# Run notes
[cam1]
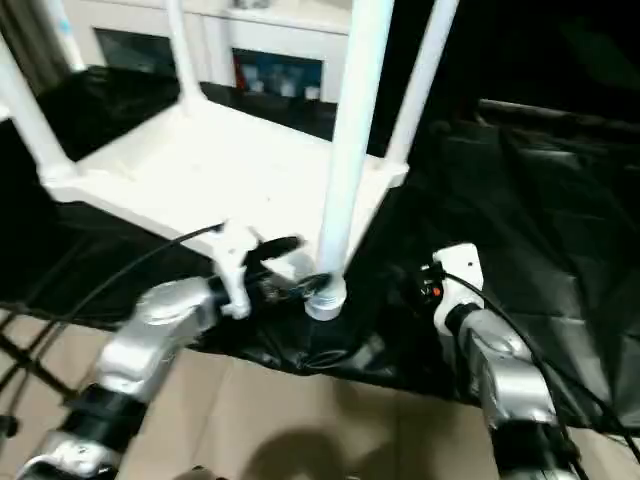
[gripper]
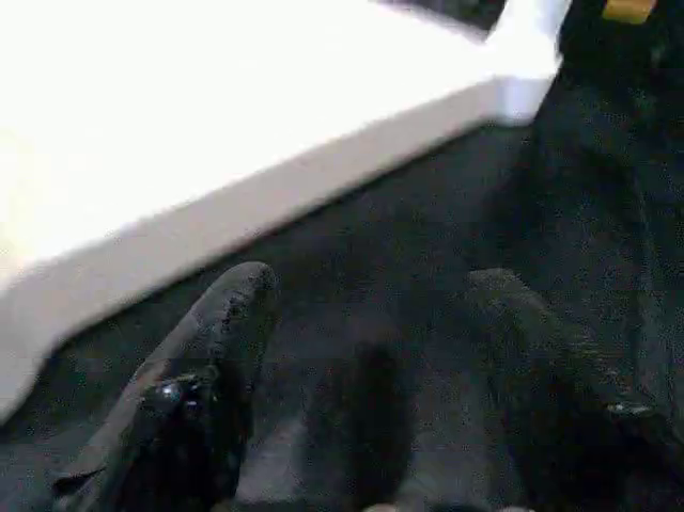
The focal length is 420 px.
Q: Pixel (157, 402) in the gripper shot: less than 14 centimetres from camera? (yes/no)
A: yes
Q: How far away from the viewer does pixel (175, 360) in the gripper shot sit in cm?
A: roughly 6.7 centimetres
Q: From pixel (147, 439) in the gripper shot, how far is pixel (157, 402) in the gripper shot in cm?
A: roughly 0.5 centimetres
